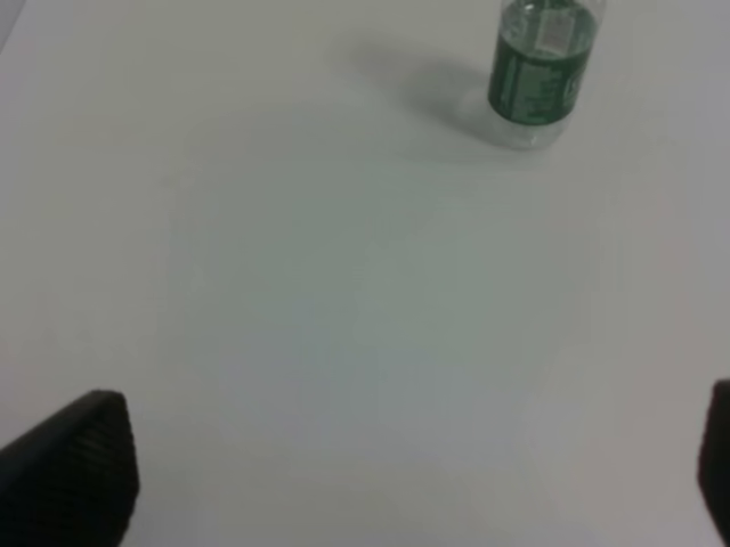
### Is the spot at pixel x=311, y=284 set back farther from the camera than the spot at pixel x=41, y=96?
No

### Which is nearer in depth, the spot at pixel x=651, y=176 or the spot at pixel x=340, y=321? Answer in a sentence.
It's the spot at pixel x=340, y=321.

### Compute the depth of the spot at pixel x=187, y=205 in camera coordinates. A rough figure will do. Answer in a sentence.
The spot at pixel x=187, y=205 sits about 39 cm away.

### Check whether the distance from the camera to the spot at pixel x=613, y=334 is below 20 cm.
No

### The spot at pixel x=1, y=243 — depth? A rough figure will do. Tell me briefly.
Close to 37 cm.

